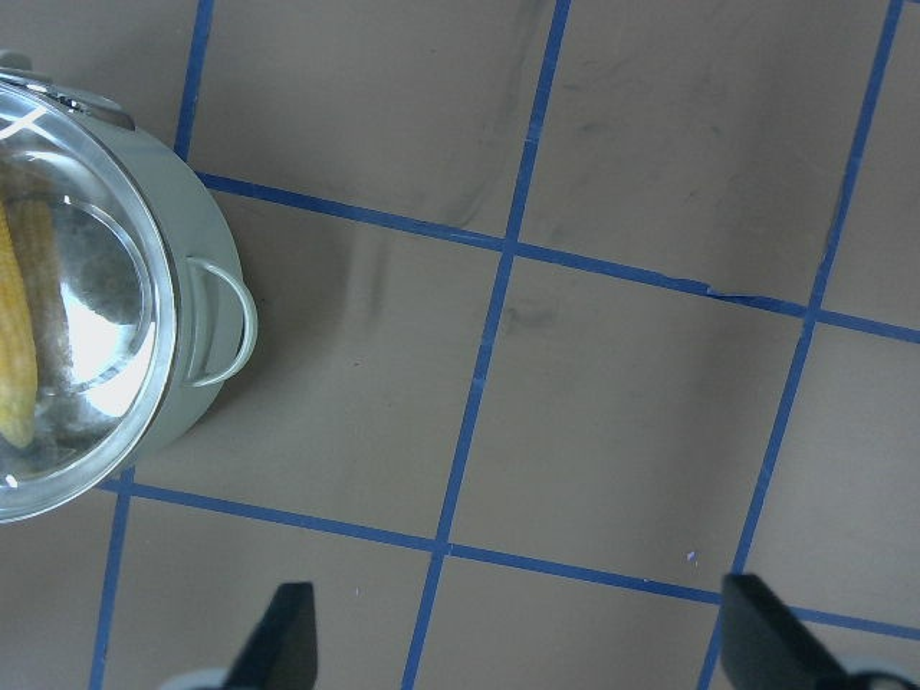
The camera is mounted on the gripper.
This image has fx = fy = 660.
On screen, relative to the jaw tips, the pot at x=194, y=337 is higher.
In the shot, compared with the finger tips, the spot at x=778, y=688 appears lower.
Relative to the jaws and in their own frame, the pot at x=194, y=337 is 16.2 centimeters left, 4.3 centimeters up and 21.5 centimeters forward.
